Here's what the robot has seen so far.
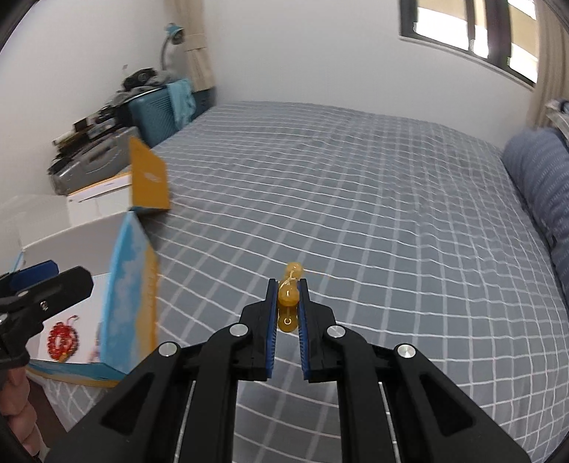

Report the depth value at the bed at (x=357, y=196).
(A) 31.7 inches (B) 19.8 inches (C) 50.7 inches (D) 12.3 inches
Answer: B
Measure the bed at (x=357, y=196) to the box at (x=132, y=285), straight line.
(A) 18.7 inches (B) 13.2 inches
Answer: A
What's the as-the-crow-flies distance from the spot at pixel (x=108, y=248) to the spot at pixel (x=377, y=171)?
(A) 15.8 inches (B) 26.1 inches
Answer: B
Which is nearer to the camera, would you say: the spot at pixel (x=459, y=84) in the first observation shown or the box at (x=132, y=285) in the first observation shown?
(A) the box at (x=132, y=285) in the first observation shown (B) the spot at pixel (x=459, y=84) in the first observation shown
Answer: A
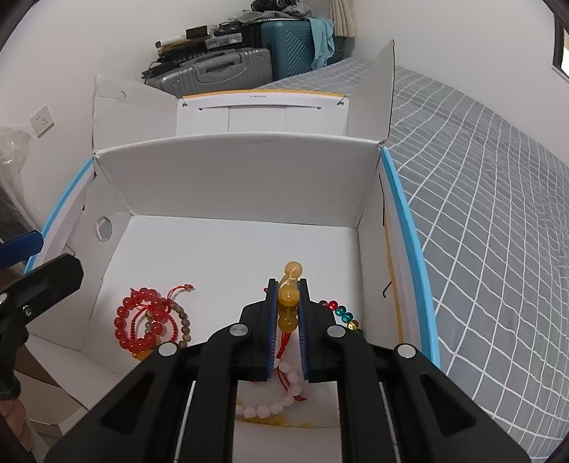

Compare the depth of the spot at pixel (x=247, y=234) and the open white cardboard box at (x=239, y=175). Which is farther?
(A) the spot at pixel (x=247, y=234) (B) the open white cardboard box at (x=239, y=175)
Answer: A
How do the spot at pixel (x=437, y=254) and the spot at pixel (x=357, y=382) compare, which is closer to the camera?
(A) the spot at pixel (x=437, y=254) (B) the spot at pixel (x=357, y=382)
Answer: B
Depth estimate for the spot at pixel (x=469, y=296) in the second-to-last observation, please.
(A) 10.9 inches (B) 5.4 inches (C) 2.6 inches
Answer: A
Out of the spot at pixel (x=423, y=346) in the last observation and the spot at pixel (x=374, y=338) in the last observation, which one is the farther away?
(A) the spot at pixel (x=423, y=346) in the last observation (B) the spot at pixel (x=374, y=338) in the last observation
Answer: B
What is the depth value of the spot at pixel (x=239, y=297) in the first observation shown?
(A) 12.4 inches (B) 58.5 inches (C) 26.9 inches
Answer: A
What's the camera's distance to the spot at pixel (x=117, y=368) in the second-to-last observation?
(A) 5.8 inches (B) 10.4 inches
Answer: A
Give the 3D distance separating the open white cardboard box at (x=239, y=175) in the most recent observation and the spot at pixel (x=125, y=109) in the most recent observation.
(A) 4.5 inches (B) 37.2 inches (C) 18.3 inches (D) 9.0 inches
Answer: D
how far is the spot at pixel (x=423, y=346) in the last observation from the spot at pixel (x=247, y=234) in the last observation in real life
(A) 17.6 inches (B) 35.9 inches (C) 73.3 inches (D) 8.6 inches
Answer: D
